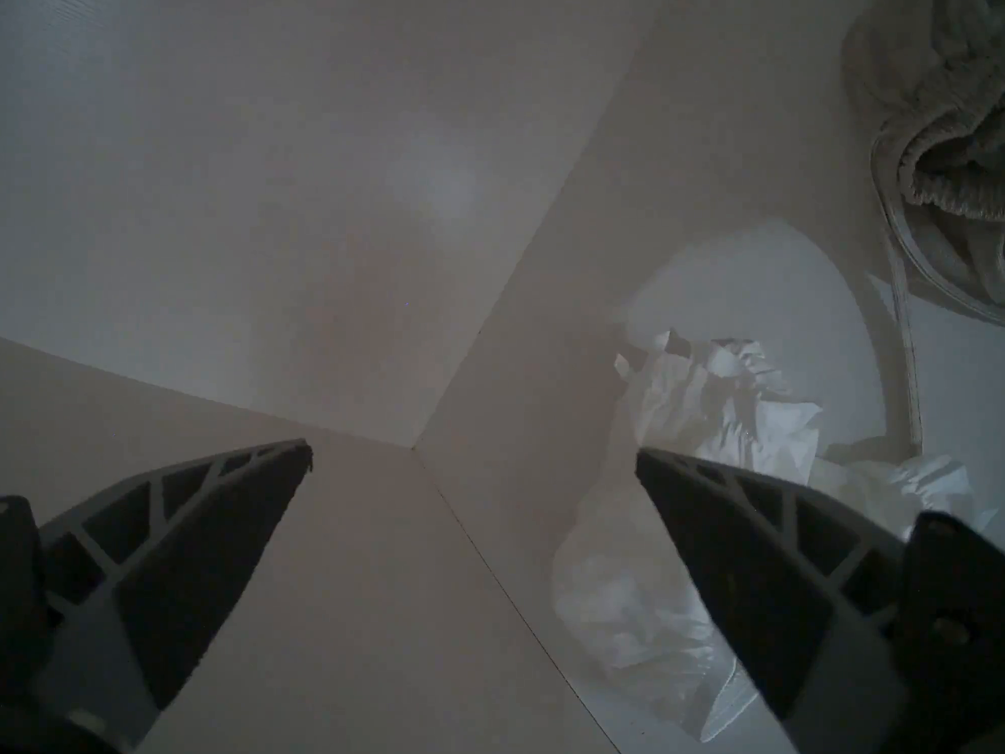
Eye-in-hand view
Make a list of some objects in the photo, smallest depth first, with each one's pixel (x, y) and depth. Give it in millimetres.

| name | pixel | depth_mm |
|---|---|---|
| white plastic bag | [893, 497] | 204 |
| white plastic bag | [622, 588] | 272 |

